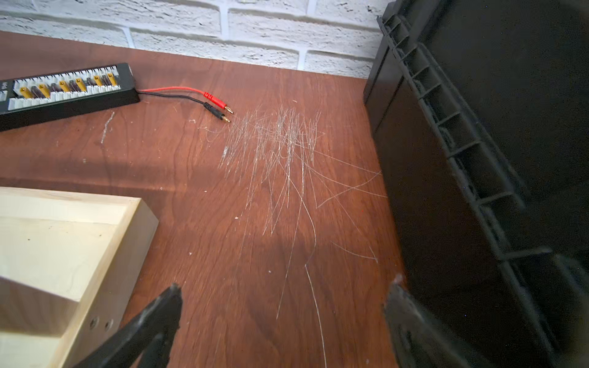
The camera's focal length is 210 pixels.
[request] Shift the hand to face the black connector board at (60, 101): how much over and up or down in millimetres?
[reply] To center the black connector board on the tool axis, the gripper moves 255 mm left and 58 mm up.
[request] For this image, determine the depth of the black connector board. Report lengths in millimetres.
[reply] The range from the camera to the black connector board is 233 mm.
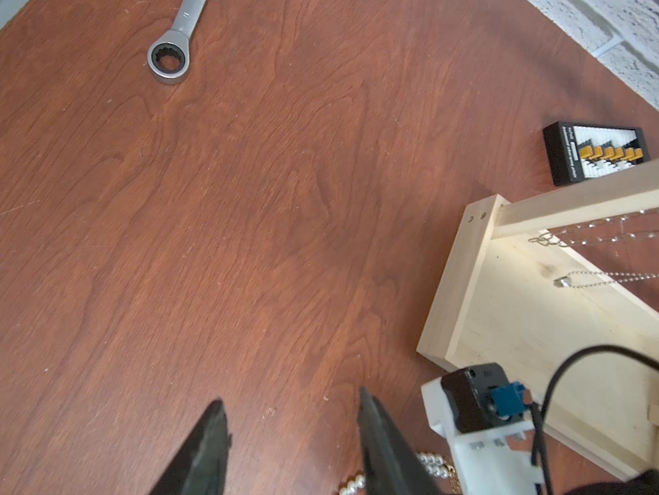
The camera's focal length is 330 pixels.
[request] Shift the hand to face the steel wrench: how much over and up or down in millimetres?
[reply] To center the steel wrench on the tool axis, the gripper moves 107 mm left and 89 mm up.
[request] For this image, determine the depth of the steel wrench. Report lengths in millimetres.
[reply] The range from the camera to the steel wrench is 274 mm.
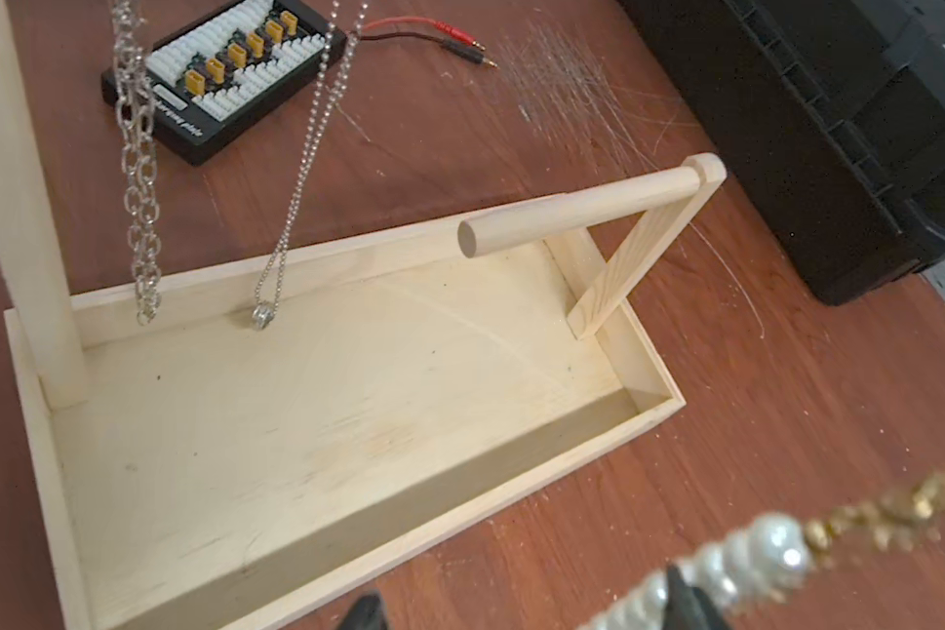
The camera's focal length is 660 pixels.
[request] For this image, determine the depth of the jewelry display stand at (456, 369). Report lengths in millimetres.
[reply] The range from the camera to the jewelry display stand is 377 mm.
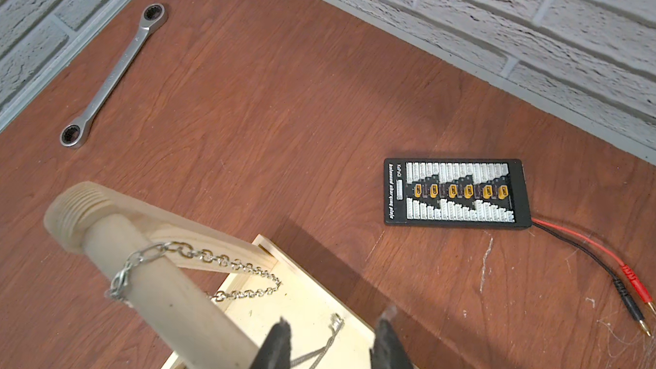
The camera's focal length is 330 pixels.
[request] For this image, determine the depth of the black connector board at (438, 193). Report lengths in millimetres.
[reply] The range from the camera to the black connector board is 340 mm.
